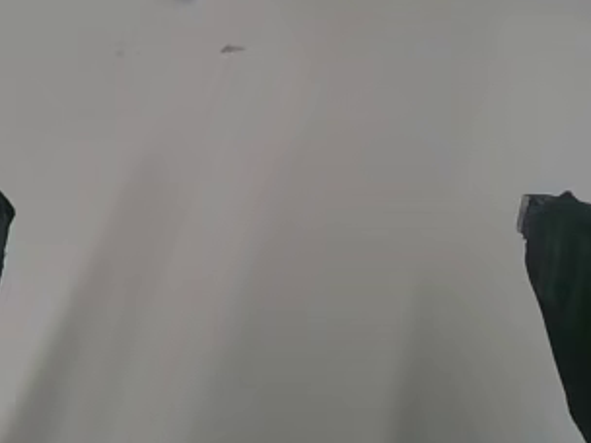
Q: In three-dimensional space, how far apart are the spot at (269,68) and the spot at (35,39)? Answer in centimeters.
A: about 7.1 cm
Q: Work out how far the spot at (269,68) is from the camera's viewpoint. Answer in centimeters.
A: about 20.8 cm
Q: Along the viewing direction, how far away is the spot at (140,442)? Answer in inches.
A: about 6.2 in
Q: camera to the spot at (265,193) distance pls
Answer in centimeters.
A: about 18.9 cm
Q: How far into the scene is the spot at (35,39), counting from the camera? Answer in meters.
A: about 0.218 m
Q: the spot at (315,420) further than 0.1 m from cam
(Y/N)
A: Y
